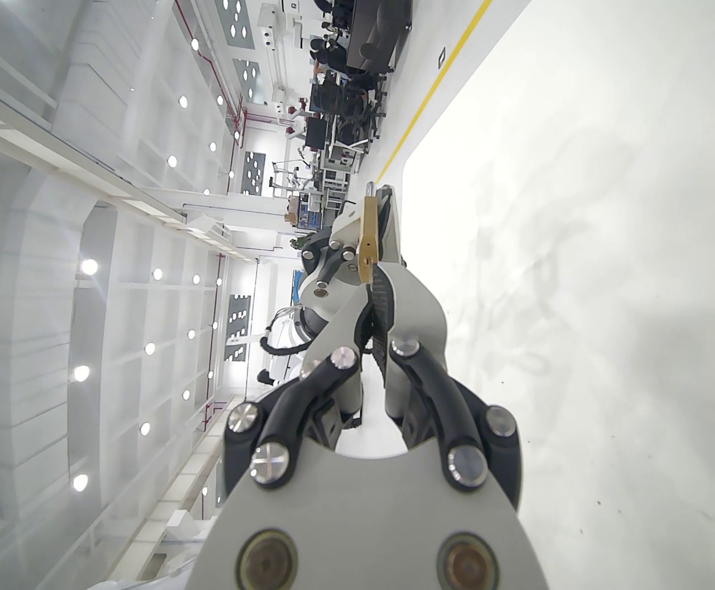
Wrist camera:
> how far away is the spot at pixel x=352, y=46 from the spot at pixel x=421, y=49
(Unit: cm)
127 cm
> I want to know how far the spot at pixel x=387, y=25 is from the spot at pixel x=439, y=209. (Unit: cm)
382 cm
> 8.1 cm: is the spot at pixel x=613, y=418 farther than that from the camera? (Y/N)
Y
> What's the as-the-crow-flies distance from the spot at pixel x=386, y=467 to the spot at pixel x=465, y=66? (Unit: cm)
231 cm
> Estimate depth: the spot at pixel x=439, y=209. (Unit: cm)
46 cm
